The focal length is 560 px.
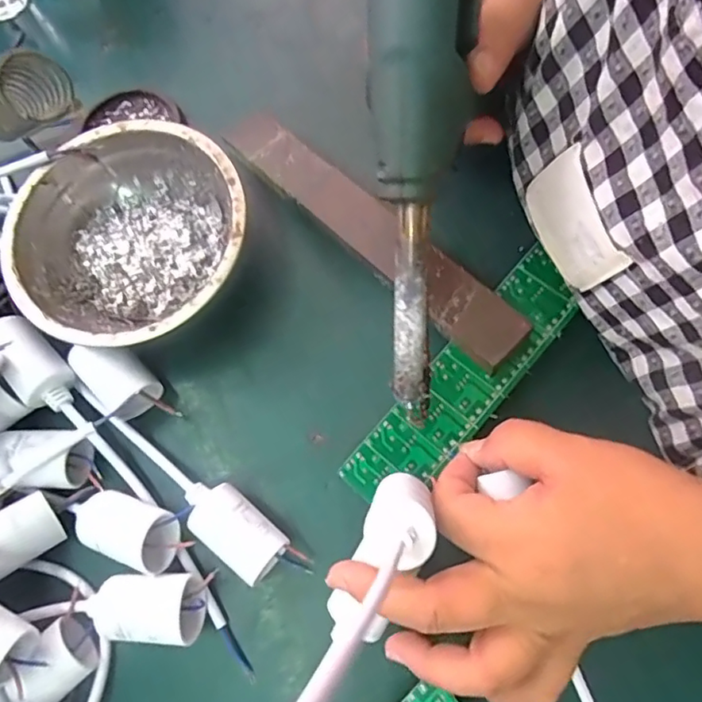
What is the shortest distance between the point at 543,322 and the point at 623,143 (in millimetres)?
95

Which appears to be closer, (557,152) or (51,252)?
(557,152)

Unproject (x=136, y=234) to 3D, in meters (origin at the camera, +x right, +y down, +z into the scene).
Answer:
(-0.121, -0.066, 0.318)

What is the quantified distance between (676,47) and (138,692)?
33.7 cm

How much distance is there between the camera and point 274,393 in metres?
0.30

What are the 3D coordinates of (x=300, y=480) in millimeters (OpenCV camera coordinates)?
(-26, 66, 289)

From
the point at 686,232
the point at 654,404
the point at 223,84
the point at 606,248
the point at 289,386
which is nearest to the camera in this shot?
the point at 686,232

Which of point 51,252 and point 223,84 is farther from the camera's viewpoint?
point 223,84

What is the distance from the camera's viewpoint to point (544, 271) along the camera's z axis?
0.30m

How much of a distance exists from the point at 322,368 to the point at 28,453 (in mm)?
150

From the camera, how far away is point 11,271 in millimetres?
293

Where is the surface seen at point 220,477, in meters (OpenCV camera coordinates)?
(-0.068, 0.066, 0.293)

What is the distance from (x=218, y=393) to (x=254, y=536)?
0.270ft

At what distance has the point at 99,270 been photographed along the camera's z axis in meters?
0.32

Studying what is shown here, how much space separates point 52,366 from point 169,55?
222 mm

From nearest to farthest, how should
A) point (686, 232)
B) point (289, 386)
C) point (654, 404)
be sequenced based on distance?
point (686, 232), point (654, 404), point (289, 386)

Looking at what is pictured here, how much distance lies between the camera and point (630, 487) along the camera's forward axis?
0.21m

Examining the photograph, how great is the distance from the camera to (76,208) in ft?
1.07

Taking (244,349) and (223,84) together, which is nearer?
(244,349)

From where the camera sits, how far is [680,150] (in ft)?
0.63

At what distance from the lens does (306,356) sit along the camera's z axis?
0.31 m

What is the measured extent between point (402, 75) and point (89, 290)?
0.21 m

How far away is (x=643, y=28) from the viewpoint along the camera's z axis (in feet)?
0.64
